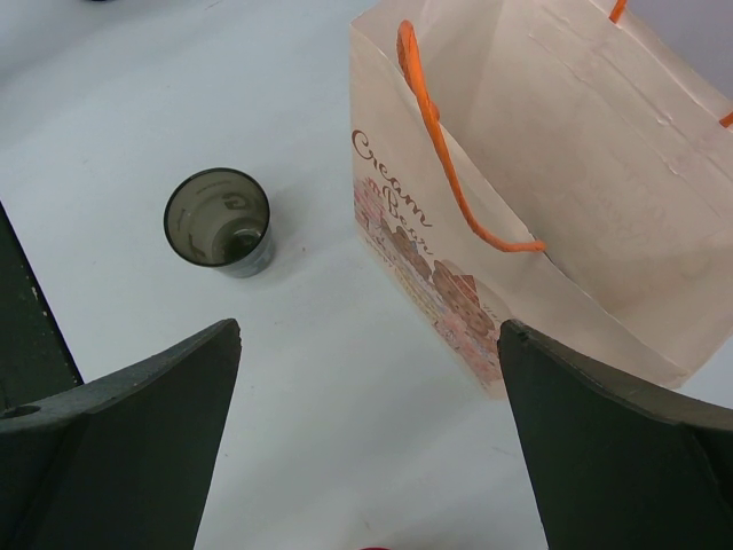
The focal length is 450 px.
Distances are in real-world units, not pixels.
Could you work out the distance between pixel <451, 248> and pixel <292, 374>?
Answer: 23.8 centimeters
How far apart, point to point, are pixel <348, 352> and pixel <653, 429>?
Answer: 37.7 centimeters
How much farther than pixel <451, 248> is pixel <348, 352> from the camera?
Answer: 17.8 centimeters
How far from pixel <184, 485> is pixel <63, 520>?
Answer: 4.1 centimeters
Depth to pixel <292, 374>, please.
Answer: 43.1 centimeters
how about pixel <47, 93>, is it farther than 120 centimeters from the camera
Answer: No
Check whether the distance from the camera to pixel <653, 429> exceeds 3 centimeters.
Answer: Yes
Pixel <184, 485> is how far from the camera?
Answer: 10.6 centimeters
